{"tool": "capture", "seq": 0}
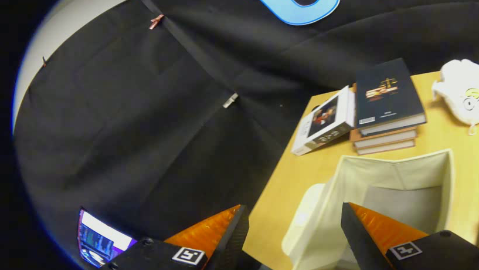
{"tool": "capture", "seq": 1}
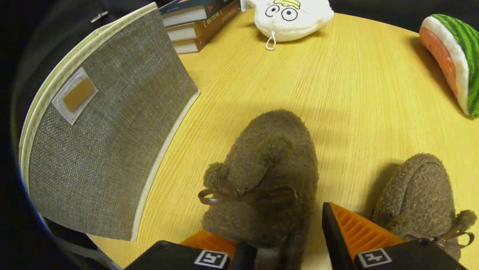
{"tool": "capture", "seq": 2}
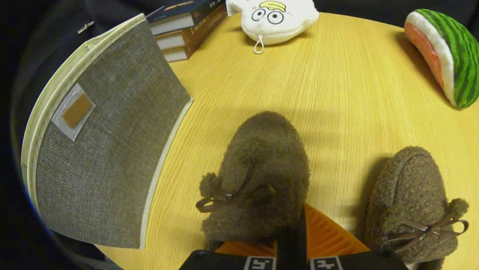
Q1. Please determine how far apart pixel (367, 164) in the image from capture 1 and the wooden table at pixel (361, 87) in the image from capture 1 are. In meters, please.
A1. 0.142 metres

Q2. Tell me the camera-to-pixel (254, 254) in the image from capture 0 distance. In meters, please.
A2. 0.480 metres

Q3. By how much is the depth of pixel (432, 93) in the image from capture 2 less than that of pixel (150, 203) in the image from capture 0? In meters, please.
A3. 0.631 metres

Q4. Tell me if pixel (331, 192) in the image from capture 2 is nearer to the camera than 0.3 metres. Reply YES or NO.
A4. YES

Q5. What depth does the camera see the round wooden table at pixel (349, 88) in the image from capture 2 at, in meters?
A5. 0.251 metres

